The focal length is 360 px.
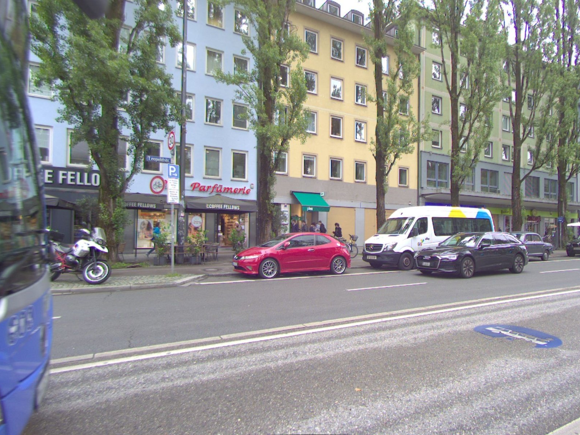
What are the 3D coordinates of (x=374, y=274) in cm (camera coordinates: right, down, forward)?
(282, 182, 1169)

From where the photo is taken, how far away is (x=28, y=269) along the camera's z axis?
1225cm

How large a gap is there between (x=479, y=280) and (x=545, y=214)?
3701cm

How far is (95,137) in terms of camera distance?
13.0 m

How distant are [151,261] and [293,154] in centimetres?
1294

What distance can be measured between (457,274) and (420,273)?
1182mm

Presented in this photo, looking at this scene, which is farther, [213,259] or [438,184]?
[438,184]

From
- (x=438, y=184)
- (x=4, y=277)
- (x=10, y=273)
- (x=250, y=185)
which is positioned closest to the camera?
(x=4, y=277)

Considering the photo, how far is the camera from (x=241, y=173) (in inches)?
933

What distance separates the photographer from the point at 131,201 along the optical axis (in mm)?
15159

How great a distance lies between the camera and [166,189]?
1143cm

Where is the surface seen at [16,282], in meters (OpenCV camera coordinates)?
(-6.81, 1.56, 9.39)

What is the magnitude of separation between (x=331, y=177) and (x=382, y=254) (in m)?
13.0

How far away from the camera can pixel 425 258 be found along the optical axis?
40.2 feet

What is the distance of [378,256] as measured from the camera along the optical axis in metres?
13.7

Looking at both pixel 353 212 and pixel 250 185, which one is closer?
pixel 250 185

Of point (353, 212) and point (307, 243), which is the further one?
point (353, 212)

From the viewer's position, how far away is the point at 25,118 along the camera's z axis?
1805 centimetres

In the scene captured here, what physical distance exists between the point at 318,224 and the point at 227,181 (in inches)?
247

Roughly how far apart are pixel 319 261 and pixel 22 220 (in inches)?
641

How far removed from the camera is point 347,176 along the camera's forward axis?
26.5m

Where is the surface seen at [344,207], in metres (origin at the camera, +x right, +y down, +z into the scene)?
(4.09, -0.67, 26.30)

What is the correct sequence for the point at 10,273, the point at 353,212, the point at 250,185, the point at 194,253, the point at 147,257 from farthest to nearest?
the point at 353,212 > the point at 250,185 > the point at 147,257 > the point at 194,253 > the point at 10,273
